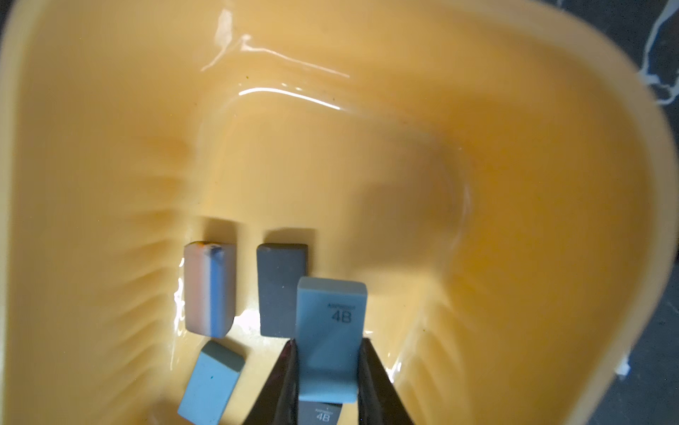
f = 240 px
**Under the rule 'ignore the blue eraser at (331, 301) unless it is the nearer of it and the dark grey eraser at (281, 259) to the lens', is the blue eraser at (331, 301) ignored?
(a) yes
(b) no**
(b) no

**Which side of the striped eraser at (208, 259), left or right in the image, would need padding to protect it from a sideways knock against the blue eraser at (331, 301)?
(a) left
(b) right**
(b) right

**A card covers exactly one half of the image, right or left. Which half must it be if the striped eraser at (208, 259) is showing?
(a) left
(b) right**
(b) right

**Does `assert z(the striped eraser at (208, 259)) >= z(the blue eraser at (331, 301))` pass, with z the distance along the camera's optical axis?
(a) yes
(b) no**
(a) yes

